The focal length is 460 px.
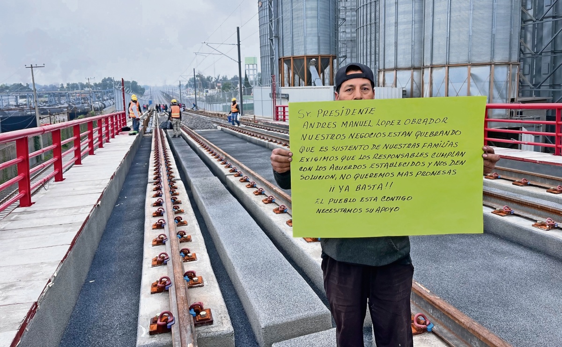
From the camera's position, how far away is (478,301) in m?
4.26

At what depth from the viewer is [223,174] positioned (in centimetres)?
1120

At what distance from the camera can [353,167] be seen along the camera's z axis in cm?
233

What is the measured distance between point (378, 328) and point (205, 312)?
76.3 inches

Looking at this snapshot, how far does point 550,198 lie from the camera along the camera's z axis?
7.00 m

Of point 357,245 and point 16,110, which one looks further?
point 16,110

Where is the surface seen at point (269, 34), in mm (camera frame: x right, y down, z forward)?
(-1153, -14499, 48312)

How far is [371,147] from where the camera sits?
2.32m

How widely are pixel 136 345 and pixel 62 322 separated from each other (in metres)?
0.94

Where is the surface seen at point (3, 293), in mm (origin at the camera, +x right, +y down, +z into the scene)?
(-2160, 935, 3590)

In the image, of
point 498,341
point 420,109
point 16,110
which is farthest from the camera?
point 16,110

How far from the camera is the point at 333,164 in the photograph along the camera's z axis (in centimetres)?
231

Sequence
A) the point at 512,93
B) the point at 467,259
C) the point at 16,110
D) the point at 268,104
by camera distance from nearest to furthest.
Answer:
the point at 467,259 → the point at 512,93 → the point at 268,104 → the point at 16,110

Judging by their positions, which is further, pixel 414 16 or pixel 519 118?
pixel 414 16

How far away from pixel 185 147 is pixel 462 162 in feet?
55.0

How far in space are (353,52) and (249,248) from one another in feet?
125

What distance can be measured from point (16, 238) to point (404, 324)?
443cm

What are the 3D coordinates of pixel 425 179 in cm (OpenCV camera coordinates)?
(73, 3, 231)

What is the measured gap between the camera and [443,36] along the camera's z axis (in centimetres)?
2538

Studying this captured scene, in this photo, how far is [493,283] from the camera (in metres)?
4.65

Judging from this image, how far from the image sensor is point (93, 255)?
19.5 feet

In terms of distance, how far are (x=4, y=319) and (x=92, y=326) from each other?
1.10m

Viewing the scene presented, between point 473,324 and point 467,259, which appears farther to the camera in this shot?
point 467,259
